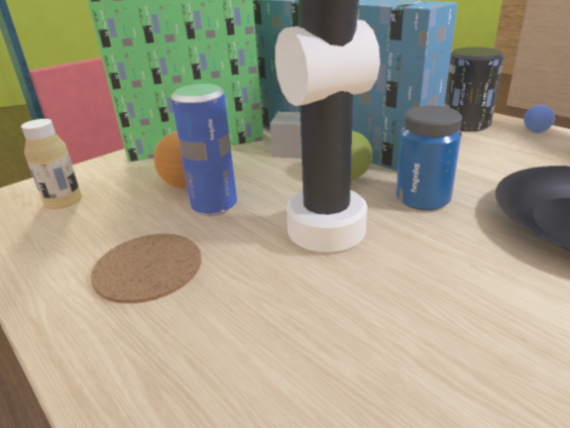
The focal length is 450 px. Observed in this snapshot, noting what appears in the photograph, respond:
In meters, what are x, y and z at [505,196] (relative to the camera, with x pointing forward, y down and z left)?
(0.463, -0.019, -0.230)

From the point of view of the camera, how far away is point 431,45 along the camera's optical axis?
0.478 metres

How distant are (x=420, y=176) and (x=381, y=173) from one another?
10.8cm

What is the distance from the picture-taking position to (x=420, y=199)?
471mm

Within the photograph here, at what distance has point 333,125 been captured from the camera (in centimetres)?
37.4

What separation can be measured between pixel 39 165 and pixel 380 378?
0.421 meters

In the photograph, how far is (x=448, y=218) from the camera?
0.467 m

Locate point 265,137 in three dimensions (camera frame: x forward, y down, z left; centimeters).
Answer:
(68.6, -11.8, 3.0)

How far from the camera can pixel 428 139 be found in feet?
1.438

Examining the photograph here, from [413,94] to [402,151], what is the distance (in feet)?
0.275

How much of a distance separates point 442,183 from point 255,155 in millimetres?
270

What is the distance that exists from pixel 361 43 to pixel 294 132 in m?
0.255

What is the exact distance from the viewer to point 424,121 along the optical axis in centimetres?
43.3

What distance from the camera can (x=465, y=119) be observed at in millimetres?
655

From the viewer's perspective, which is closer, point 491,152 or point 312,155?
point 312,155

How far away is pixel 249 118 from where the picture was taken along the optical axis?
65.3cm

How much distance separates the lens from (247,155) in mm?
631

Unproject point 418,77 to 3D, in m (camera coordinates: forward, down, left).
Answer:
(0.492, -0.152, -0.148)
